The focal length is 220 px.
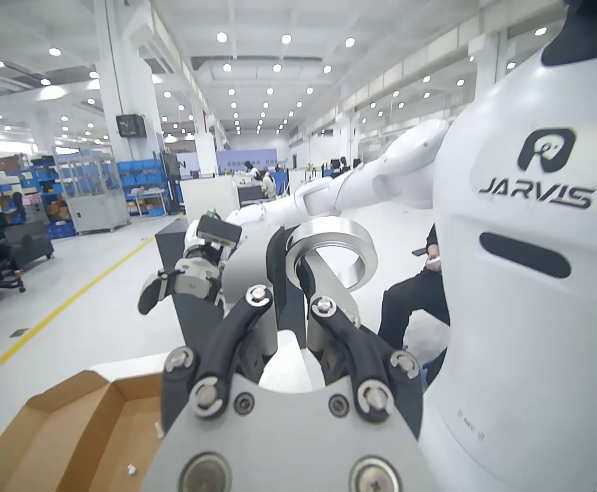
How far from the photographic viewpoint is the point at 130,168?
5211 mm

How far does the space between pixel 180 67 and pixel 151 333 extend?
7162mm

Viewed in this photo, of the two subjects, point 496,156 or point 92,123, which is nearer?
point 496,156

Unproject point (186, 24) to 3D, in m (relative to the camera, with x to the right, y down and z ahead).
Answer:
(-2.635, -5.647, 5.191)

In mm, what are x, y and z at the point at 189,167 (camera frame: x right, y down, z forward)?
(-3257, -2597, 7090)

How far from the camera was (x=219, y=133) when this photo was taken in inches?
280.72

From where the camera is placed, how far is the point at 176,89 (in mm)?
6576

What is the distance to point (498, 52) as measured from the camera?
417.4 cm

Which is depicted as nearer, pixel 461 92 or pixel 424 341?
pixel 424 341

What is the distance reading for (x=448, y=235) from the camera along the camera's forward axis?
0.236 m

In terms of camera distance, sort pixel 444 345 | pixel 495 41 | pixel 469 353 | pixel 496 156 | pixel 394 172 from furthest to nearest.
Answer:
pixel 495 41 > pixel 444 345 > pixel 394 172 > pixel 469 353 > pixel 496 156

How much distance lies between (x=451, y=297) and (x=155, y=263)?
363.3 centimetres

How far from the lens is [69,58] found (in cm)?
464.8

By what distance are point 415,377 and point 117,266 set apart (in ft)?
12.977

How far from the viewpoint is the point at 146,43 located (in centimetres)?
478.4

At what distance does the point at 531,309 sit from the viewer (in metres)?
0.165

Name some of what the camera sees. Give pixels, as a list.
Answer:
- silver metal ring (336,230)

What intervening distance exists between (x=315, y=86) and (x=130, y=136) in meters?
5.757
